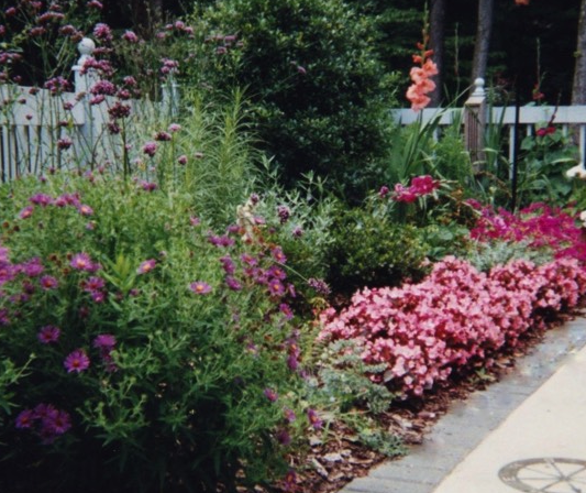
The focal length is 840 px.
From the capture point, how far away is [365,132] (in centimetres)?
634

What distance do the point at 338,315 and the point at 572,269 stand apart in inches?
73.7

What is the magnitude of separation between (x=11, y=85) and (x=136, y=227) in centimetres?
247

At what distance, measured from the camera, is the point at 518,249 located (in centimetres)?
552

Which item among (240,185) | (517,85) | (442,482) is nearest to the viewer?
(442,482)

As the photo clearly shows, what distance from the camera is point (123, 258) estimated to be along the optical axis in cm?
223

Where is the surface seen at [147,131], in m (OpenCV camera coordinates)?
(-0.85, -0.67, 4.86)

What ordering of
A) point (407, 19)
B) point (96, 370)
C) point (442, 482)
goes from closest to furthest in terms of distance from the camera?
point (96, 370), point (442, 482), point (407, 19)

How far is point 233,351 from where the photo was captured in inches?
86.2

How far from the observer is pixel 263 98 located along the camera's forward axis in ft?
19.9

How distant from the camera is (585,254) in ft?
20.5

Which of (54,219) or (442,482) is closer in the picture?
(54,219)

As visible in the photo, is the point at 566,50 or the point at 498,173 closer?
the point at 498,173

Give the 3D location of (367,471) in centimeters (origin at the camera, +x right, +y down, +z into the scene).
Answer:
(25, 76, 285)

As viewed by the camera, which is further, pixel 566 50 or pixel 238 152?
pixel 566 50

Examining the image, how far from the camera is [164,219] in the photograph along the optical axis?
7.98ft

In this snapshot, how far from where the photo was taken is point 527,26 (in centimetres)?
1861

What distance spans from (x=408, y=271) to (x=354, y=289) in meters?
0.33

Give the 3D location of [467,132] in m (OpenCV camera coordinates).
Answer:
(1.66, -1.08, 7.94)

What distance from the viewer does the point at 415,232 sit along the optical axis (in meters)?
5.31

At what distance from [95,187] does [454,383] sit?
6.62 ft

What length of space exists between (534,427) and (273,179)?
3222 millimetres

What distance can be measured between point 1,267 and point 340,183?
4.41 metres
